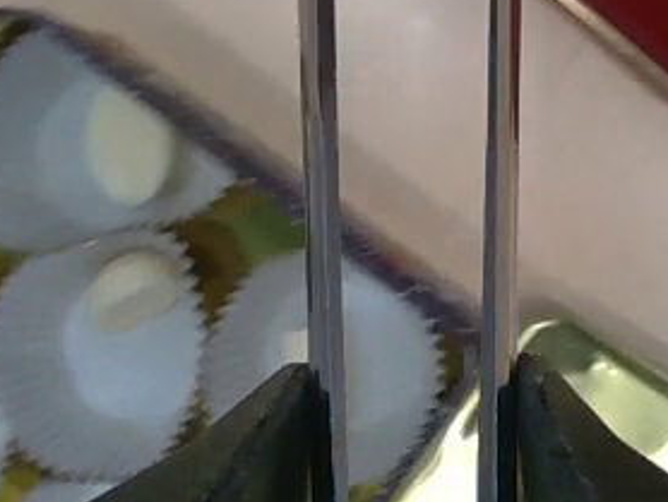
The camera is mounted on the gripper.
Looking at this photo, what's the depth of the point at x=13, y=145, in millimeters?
303
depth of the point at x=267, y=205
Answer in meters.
0.286
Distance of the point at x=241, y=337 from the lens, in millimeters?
292
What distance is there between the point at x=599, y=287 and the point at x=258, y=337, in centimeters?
10.8
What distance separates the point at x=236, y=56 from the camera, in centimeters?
31.7
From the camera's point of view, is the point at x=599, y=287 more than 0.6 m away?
no
